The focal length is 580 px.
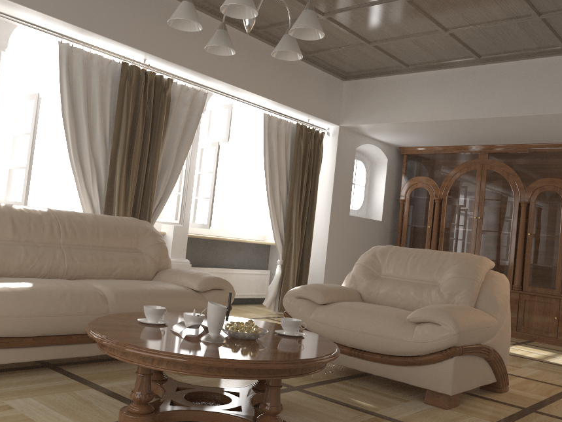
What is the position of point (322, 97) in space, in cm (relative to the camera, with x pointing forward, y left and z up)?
(680, -49, 132)

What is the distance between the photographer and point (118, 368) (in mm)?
3387

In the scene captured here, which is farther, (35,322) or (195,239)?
(195,239)

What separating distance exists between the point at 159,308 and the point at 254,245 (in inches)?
178

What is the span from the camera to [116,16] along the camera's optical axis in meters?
4.63

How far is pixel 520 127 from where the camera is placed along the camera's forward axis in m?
6.23

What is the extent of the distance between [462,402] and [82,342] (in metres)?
2.26

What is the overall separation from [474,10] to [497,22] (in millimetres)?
311

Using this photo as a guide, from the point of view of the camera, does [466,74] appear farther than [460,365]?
Yes

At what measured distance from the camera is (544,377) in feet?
15.2

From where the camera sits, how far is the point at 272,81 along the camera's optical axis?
6.11m

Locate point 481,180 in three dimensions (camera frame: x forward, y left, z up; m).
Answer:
(7.37, -2.52, 0.38)

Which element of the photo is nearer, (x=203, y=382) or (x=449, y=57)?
(x=203, y=382)

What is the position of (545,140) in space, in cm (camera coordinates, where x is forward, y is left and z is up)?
(675, -305, 81)

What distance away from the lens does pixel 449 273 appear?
399 cm

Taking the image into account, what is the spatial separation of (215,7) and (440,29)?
2.05 meters

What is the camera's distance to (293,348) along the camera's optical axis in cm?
252

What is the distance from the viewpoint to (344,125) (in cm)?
704

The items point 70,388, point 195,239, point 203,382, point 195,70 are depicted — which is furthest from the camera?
point 195,239

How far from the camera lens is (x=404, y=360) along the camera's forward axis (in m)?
3.49

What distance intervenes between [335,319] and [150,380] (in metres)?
1.66

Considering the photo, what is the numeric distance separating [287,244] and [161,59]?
2.57 meters

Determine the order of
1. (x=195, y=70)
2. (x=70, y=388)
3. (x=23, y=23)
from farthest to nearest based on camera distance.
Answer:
(x=195, y=70), (x=23, y=23), (x=70, y=388)
